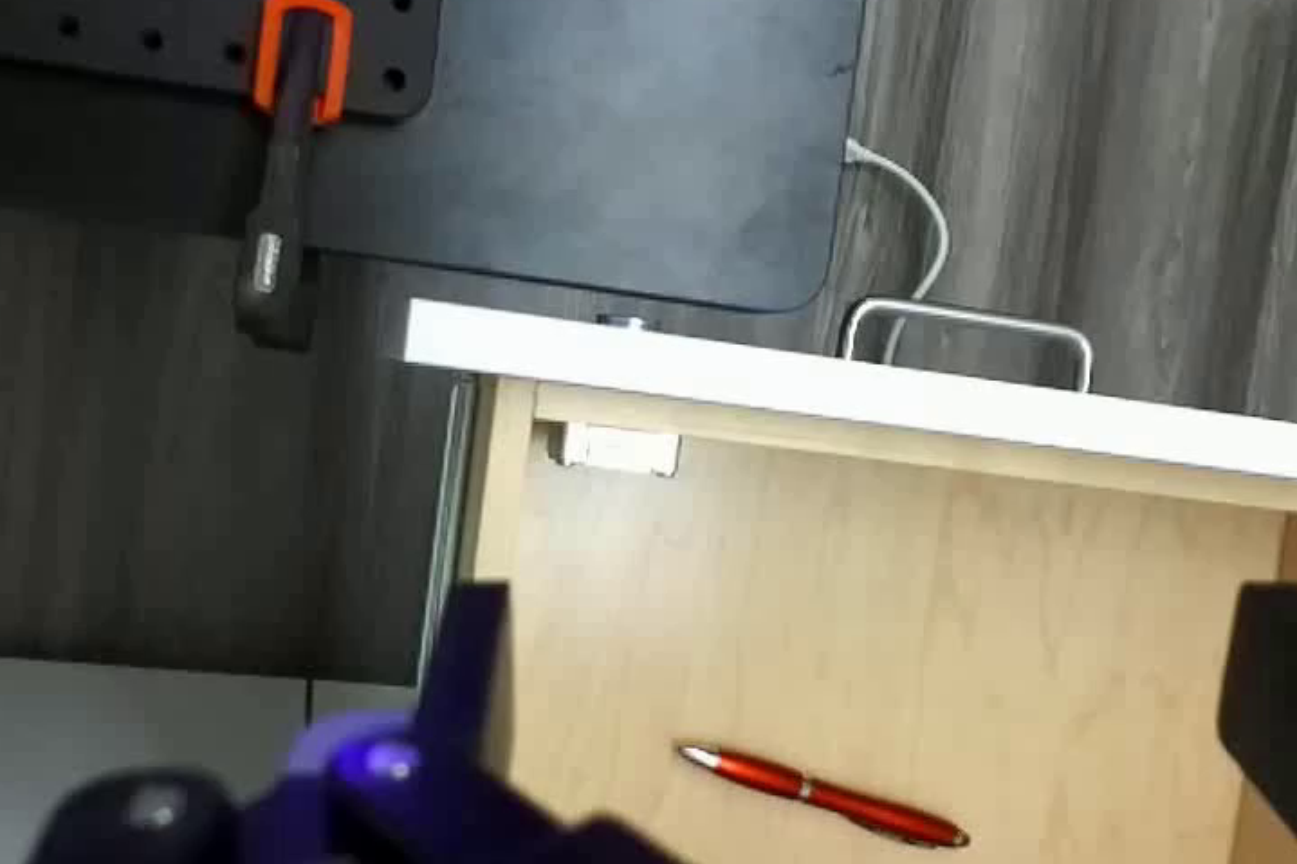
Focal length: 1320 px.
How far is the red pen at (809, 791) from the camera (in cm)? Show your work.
Actual size ≈ 12.9 cm
Opposite edges: (677, 748), (967, 844)
Apparent size = √((967 − 677)² + (844 − 748)²) = 305 px
Depth = focal length × actual size ÷ apparent size = 1320 × 12.9 ÷ 305 = 55.8 cm
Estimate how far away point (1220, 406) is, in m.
1.340
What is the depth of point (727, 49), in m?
0.470
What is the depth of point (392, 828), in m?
0.106
